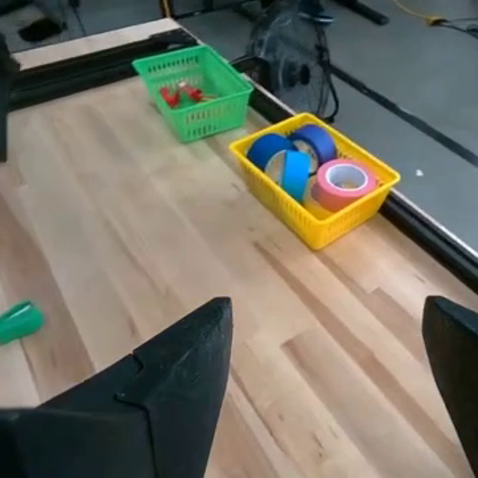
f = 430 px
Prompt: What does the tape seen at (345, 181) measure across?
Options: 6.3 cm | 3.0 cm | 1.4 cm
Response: 6.3 cm

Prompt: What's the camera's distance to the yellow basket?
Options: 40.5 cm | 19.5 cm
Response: 40.5 cm

